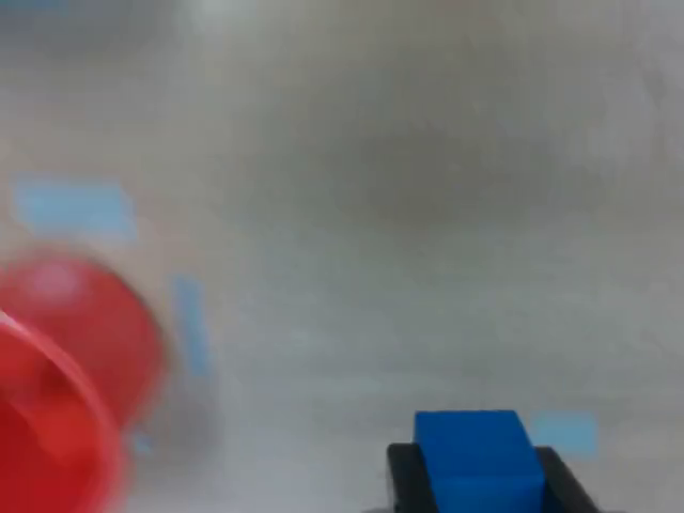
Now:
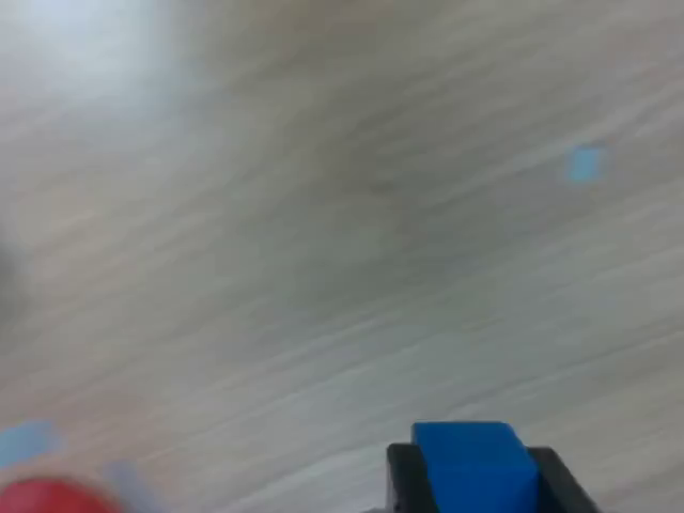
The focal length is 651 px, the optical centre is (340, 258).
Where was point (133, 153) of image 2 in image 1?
out of view
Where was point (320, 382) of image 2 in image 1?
[465, 279]
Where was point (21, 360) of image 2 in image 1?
[148, 112]
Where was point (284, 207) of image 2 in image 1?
[538, 61]
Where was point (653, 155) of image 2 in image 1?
out of view
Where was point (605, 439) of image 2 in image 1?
out of view
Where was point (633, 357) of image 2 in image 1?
out of view
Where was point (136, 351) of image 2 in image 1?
[283, 157]
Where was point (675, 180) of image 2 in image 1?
out of view
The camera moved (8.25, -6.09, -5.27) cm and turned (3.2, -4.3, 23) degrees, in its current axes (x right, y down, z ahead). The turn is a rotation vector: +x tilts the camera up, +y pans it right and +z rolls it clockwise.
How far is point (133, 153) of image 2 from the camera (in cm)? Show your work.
In image 1: out of view, so can't triangulate
Estimated depth ~ 28.1 cm
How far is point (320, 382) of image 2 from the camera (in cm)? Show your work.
In image 1: (465, 279)
Lens distortion: small
Corrected for the turn = (465, 279) rotated by (-3.2, 4.3, -23) degrees = (521, 254)
Disparity in x = 521 - 320 = 201 px
Pixels from centre = 521 - 340 = 181 px
Depth = (focal length * move right - pixels from centre * move ahead) / disparity = (651 * 8.25 - 181 * (-5.27)) / 201 = (5370.75 - (-953.87)) / 201 = 6324.62 / 201 = 31.5 cm
